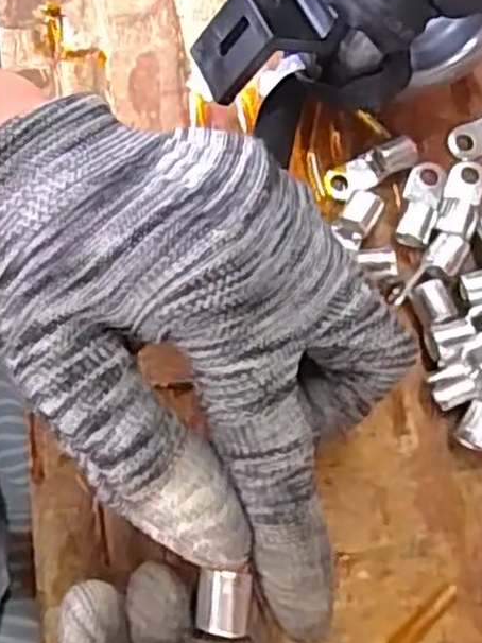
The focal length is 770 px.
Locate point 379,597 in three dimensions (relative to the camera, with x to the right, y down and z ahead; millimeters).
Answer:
(37, 74, 242)

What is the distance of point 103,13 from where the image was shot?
265 millimetres

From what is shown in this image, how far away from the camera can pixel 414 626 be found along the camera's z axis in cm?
24.1

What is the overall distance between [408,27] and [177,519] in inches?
5.69

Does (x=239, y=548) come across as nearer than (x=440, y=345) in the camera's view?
Yes

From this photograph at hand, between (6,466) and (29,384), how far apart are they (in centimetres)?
22.8

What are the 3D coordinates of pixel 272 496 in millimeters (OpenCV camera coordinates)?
(6, 35, 174)

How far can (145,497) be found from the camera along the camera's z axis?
0.168 meters

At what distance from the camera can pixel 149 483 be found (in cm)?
16.7

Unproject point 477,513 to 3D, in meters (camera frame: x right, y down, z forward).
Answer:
(0.066, 0.052, 0.249)

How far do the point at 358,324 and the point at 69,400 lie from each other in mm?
69

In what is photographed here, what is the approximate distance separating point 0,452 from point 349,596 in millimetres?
197

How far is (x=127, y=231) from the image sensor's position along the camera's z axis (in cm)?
16.4

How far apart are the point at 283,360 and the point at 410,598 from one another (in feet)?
0.327

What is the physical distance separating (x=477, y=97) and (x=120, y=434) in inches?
7.28

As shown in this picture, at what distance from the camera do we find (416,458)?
0.249m

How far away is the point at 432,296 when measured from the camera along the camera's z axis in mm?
249

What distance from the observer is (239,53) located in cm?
22.2

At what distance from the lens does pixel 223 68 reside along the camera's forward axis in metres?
0.225
